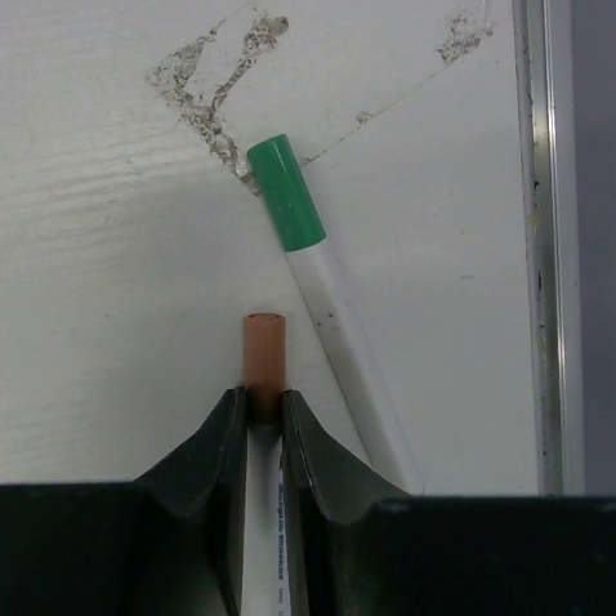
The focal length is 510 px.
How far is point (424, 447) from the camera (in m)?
0.169
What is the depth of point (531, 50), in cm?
15.6
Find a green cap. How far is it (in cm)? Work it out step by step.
Position in the image: (276, 170)
Edges: (264, 141), (307, 247)
Apparent size = √((307 - 264)² + (247 - 141)²) = 114 px
Physical size ≈ 3.1 cm
Depth = focal length · physical size / apparent size = 510 · 3.1 / 114 = 13.9 cm
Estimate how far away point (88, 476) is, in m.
0.151
